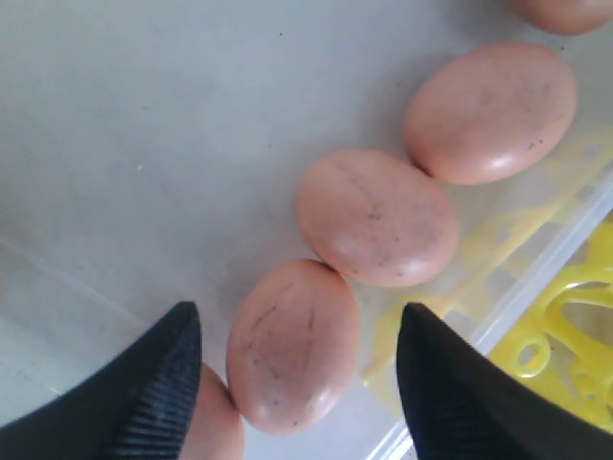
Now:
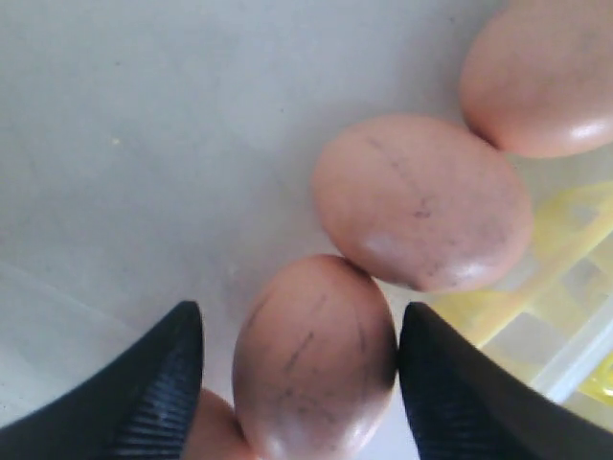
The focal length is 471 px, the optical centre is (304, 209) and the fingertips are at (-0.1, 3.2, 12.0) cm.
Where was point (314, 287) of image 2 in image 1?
[296, 285]
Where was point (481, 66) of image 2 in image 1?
[416, 116]
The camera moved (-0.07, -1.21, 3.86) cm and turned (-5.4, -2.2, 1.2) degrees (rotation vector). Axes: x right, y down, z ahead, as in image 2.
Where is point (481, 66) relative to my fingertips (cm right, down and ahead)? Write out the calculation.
Match in image 1: (416, 116)
Lens distortion: small
Corrected for the turn = (416, 116) rotated by (5.4, 2.2, -1.2) degrees = (436, 65)
Disparity in x = 436 − 481 = -45 px
Pixels from centre = 436 − 304 = 132 px
Depth = (focal length × move right − pixels from centre × move ahead) / disparity = (471 × (-0.07) − 132 × 3.86) / (-45) = (-32.97 − 509.52) / (-45) = -542.49 / (-45) = 12.1 cm
Right of the camera = (x − centre x) × depth / focal length = (481 − 304) × 12.1 / 471 = 4.5 cm
Down from the camera = (y − centre y) × depth / focal length = (66 − 209) × 12.1 / 471 = -3.7 cm
From the fingertips = (right, down, depth) − fingertips = (4.5, -3.7, 12.1) − (-0.1, 3.2, 12.0) = (4.6, -6.9, 0.1) cm
Between the fingers? no
